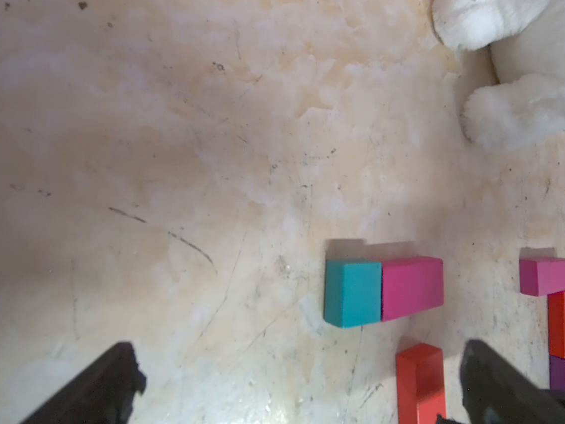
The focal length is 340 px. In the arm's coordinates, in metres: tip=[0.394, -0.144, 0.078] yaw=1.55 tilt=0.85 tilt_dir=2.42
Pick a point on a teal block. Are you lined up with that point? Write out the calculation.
Teal block: at (353, 276)
Going straight down, the gripper lands at: (208, 311)
Offset right in the image ~ 0.072 m
Offset up in the image ~ 0.008 m
Image right, in the arm's axes = (cos(yaw), sin(yaw)) = (cos(1.55), sin(1.55)) = (0.021, 1.000)
Image up, in the arm's axes = (-sin(yaw), cos(yaw)) = (-1.000, 0.021)
Move = offset right * image right + offset up * image up = 0.072 * (0.021, 1.000) + 0.008 * (-1.000, 0.021) = (-0.006, 0.072) m
Goal = tip + move = (0.394, -0.144) + (-0.006, 0.072) = (0.388, -0.072) m
Distance to move = sqrt((-0.006)**2 + 0.072**2) = 0.072 m
Lined up (within 0.02 m)? 0.072 >= 0.02, so no
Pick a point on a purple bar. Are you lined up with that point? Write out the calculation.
Purple bar: at (560, 366)
Going straight down, the gripper lands at: (208, 311)
Offset right in the image ~ 0.359 m
Offset up in the image ~ -0.099 m
Image right, in the arm's axes = (cos(yaw), sin(yaw)) = (cos(1.55), sin(1.55)) = (0.021, 1.000)
Image up, in the arm's axes = (-sin(yaw), cos(yaw)) = (-1.000, 0.021)
Move = offset right * image right + offset up * image up = 0.359 * (0.021, 1.000) + (-0.099) * (-1.000, 0.021) = (0.107, 0.357) m
Goal = tip + move = (0.394, -0.144) + (0.107, 0.357) = (0.501, 0.213) m
Distance to move = sqrt(0.107**2 + 0.357**2) = 0.373 m
Lined up (within 0.02 m)? 0.373 >= 0.02, so no
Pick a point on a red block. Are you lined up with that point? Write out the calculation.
Red block: at (420, 375)
Going straight down, the gripper lands at: (208, 311)
Offset right in the image ~ 0.131 m
Offset up in the image ~ -0.051 m
Image right, in the arm's axes = (cos(yaw), sin(yaw)) = (cos(1.55), sin(1.55)) = (0.021, 1.000)
Image up, in the arm's axes = (-sin(yaw), cos(yaw)) = (-1.000, 0.021)
Move = offset right * image right + offset up * image up = 0.131 * (0.021, 1.000) + (-0.051) * (-1.000, 0.021) = (0.054, 0.130) m
Goal = tip + move = (0.394, -0.144) + (0.054, 0.130) = (0.448, -0.014) m
Distance to move = sqrt(0.054**2 + 0.130**2) = 0.141 m
Lined up (within 0.02 m)? 0.141 >= 0.02, so no
